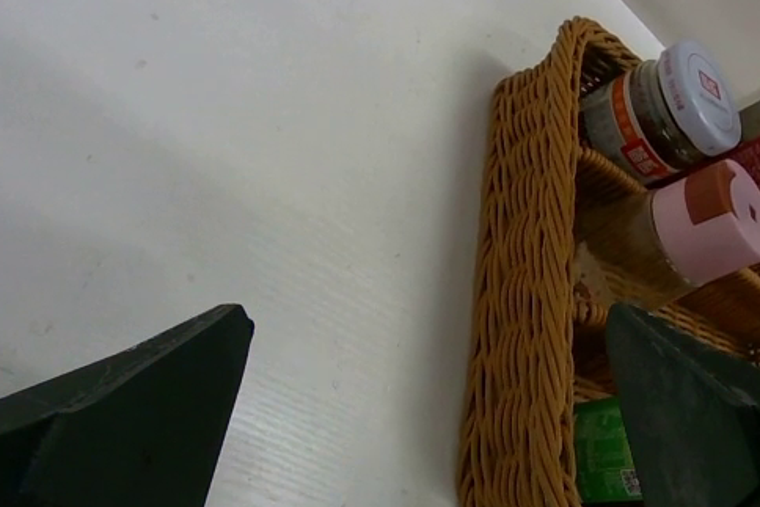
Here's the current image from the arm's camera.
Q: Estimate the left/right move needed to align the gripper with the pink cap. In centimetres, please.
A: right 11.6
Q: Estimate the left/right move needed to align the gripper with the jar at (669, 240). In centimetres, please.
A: right 10.2
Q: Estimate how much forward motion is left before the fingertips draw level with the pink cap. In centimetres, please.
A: 8.4
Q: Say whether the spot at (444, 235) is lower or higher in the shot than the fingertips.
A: higher
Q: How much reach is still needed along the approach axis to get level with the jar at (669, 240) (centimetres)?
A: 8.8
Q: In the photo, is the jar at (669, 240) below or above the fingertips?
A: above
